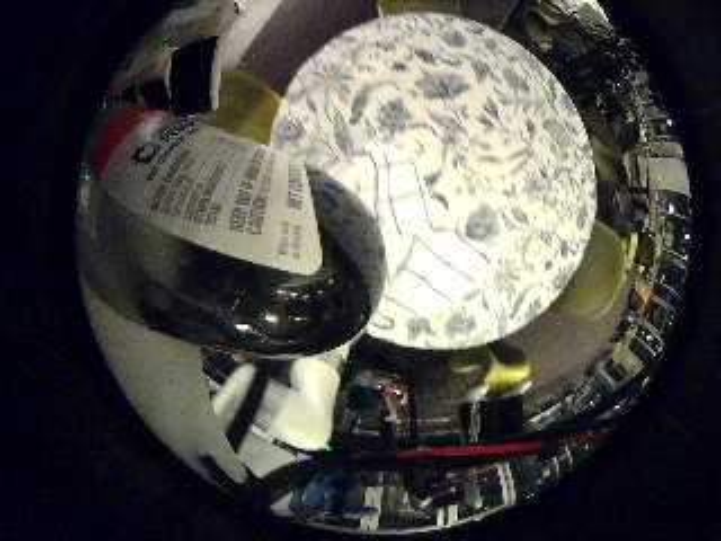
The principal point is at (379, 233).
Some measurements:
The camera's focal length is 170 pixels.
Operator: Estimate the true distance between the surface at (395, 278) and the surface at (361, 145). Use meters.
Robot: 0.251
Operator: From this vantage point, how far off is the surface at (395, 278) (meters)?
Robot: 0.251
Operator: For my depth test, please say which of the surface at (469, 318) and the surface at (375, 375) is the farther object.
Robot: surface at (375, 375)
